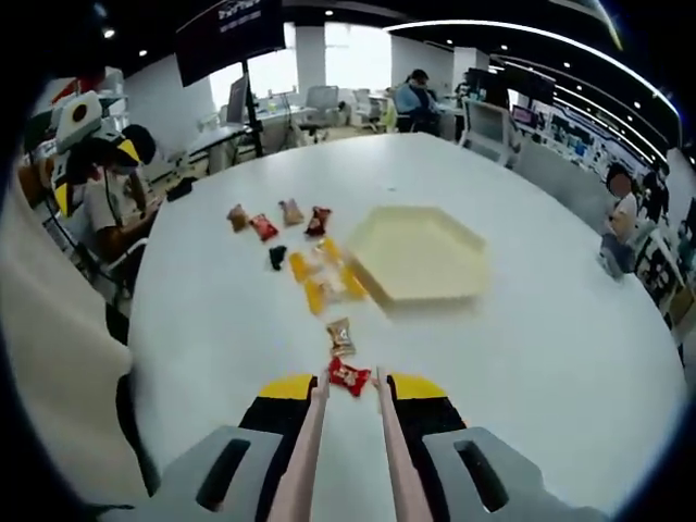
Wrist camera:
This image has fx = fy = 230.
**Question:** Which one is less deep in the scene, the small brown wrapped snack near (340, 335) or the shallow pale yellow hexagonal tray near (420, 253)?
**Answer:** small brown wrapped snack

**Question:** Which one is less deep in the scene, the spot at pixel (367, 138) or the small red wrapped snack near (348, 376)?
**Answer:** small red wrapped snack near (348, 376)

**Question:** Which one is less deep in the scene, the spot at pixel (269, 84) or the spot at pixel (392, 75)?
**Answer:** spot at pixel (269, 84)

